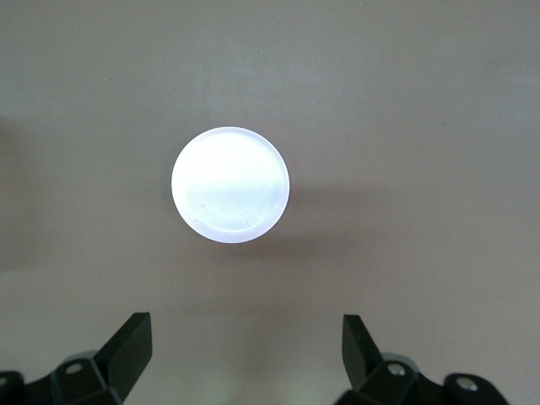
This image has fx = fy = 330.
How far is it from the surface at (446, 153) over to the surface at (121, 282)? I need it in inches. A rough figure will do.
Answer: 23
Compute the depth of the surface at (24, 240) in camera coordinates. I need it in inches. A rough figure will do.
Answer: 22
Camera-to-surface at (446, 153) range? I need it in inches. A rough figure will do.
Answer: 21
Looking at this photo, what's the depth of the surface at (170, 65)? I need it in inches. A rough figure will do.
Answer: 19
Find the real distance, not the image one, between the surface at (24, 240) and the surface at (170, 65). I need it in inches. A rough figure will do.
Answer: 15
